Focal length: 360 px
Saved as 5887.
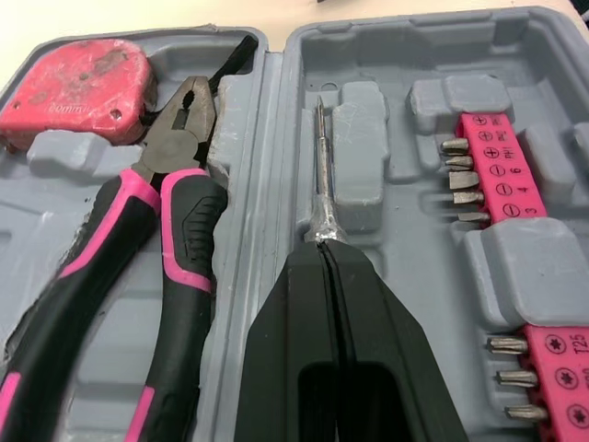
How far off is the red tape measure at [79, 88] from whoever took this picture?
about 15.8 cm
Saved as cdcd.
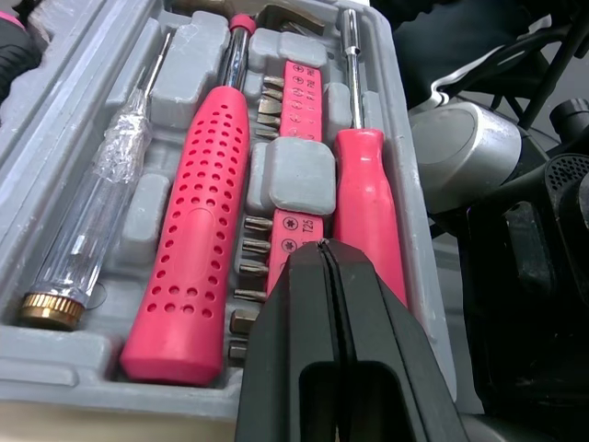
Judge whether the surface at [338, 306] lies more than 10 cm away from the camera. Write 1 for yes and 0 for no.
0
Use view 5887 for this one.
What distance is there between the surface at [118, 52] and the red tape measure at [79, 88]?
about 2.6 cm
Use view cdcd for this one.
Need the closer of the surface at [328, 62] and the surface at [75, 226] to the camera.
the surface at [75, 226]
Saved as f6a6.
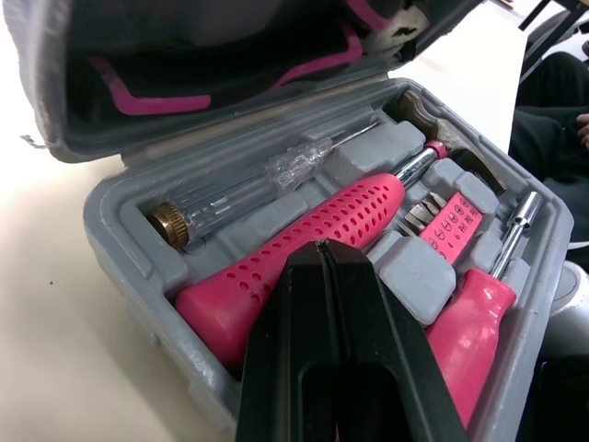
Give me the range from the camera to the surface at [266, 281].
about 9.3 cm
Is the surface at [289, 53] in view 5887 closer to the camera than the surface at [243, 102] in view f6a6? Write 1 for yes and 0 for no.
0
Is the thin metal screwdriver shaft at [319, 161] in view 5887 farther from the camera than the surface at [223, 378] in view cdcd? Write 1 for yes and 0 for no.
1
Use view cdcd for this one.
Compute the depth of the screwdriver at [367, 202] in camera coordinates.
about 11.1 cm
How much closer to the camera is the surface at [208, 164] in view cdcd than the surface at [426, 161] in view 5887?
2.3 cm
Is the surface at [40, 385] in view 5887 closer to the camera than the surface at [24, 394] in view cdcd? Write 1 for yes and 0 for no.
0
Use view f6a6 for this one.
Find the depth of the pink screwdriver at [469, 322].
about 11.2 cm
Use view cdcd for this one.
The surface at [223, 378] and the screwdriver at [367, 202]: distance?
about 6.4 cm
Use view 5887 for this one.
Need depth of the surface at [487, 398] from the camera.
about 9.1 cm
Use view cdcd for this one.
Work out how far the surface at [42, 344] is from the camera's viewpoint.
about 7.4 cm
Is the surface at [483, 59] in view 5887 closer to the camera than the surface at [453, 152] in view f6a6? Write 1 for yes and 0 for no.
1
